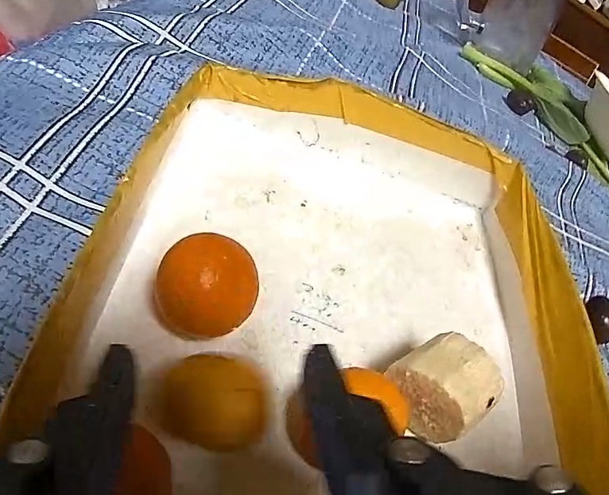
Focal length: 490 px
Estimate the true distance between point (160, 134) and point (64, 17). Taking depth into account, point (160, 134) and point (64, 17) are 494 millimetres apart.
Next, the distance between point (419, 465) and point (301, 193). Taking depth into account, point (419, 465) and point (301, 193) are 169 millimetres apart.
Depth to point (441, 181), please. Relative to the camera, point (441, 181) sits at a depth of 264 millimetres.
